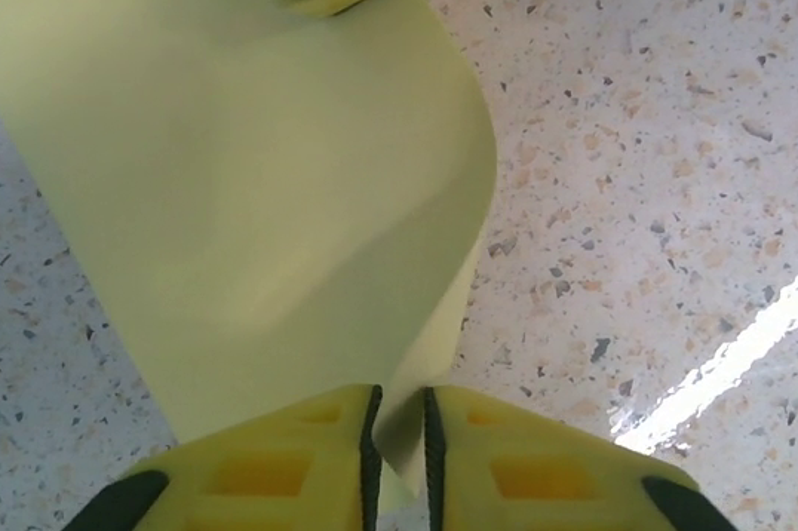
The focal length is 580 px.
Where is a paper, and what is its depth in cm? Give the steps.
Pixel: (266, 178)
Endpoints: (56, 218), (429, 13)
Apparent size = √((429 - 56)² + (218 - 13)²) = 426 px
Real size ≈ 9.8 cm
Depth = focal length × real size / apparent size = 580 × 9.8 / 426 = 13.3 cm
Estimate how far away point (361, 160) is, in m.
0.124
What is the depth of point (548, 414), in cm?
11.9
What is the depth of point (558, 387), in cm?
11.9
